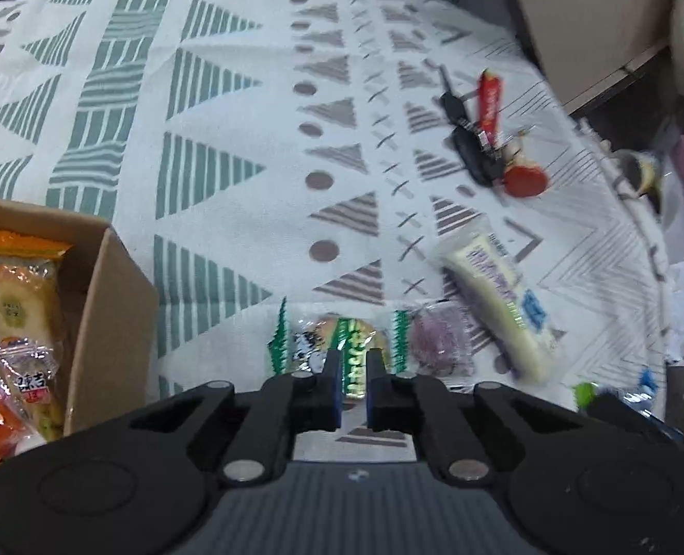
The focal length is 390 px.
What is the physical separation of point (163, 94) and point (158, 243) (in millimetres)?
128

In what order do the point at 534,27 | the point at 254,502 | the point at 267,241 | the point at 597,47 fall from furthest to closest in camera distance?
the point at 597,47 → the point at 534,27 → the point at 267,241 → the point at 254,502

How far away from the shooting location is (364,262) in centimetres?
25.1

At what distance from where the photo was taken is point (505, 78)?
0.340 meters

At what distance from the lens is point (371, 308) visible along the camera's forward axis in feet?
0.807

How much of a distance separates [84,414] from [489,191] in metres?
0.316

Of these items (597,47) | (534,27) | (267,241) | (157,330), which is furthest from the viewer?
(597,47)

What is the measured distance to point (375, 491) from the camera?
5.6 centimetres

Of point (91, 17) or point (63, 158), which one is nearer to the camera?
point (63, 158)

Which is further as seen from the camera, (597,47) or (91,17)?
(597,47)

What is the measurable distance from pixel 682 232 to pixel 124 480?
0.555 metres

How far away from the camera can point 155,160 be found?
23.2 cm

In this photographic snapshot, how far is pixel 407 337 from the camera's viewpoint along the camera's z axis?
0.802ft

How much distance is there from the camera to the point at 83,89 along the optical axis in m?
0.236

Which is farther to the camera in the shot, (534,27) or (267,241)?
(534,27)

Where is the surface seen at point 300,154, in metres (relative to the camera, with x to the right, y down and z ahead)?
(-0.029, -0.085, 0.256)

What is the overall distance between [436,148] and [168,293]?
0.768 ft

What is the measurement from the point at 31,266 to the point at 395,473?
0.158 meters

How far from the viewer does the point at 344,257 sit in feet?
0.812

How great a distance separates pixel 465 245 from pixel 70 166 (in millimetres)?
286

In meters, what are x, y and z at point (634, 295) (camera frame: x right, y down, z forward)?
(0.267, 0.019, 0.278)

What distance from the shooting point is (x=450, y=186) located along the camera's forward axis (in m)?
0.292

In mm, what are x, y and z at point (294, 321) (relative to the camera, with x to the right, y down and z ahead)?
(-28, 26, 228)
